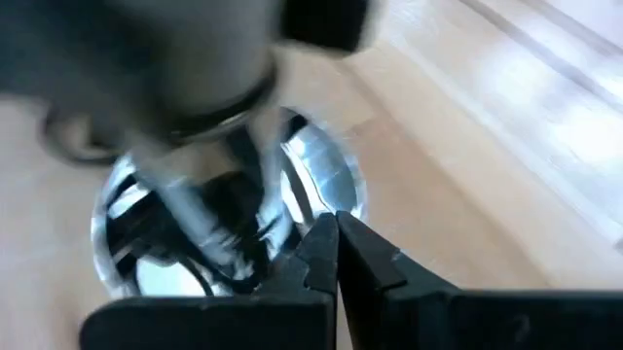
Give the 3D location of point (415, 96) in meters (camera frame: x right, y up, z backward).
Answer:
(0.060, 0.046, -0.183)

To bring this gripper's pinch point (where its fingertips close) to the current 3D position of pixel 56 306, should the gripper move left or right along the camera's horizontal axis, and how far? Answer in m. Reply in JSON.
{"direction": "left", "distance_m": 0.106}

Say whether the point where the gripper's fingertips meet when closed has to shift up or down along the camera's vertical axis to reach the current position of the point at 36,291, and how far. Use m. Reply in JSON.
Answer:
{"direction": "down", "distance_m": 0.026}

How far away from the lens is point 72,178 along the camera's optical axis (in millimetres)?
151

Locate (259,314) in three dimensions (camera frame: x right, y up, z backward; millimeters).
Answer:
(-6, -15, -35)

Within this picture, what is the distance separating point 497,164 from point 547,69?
95 millimetres

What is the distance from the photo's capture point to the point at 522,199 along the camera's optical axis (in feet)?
0.478

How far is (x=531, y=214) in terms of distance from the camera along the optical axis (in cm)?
14.2

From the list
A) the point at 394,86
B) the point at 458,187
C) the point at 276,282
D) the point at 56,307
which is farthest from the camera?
the point at 394,86

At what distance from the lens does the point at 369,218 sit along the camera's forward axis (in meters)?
0.142

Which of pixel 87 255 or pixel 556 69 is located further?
pixel 556 69

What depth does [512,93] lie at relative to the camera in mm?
185

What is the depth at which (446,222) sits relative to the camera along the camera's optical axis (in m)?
0.140

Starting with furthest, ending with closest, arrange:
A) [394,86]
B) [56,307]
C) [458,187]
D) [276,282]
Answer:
[394,86]
[458,187]
[56,307]
[276,282]

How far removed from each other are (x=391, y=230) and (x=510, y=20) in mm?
199

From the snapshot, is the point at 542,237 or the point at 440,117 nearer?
the point at 542,237

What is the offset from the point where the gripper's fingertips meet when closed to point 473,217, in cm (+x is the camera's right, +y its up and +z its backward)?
(6.1, 0.0, -3.2)

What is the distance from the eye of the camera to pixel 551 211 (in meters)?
0.143

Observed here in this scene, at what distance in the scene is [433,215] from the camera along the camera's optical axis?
141 mm

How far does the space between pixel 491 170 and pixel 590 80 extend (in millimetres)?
108

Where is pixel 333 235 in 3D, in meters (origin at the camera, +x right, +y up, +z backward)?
(0.006, -0.016, -0.084)

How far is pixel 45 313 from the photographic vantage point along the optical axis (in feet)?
0.382

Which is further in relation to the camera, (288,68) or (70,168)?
(288,68)

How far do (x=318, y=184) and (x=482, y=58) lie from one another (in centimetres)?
14.4

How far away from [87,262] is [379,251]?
4.81 inches

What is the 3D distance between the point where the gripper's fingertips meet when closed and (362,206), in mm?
38

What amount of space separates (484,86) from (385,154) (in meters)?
0.084
